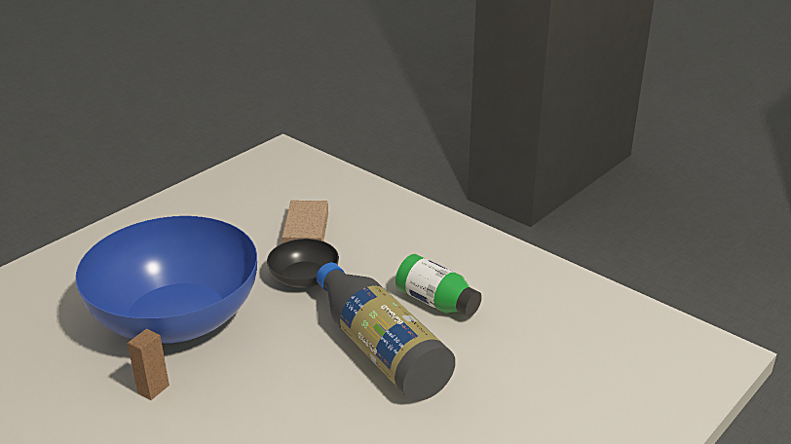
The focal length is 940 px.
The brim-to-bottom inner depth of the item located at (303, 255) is 2.2 cm.
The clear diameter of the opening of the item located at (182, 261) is 18.7 cm.
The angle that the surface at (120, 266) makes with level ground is 56°.
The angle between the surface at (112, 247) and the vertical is 13°.
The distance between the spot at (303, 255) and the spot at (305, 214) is 7.4 cm.
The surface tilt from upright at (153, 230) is 11°.
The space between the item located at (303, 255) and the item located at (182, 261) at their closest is 3.0 cm.
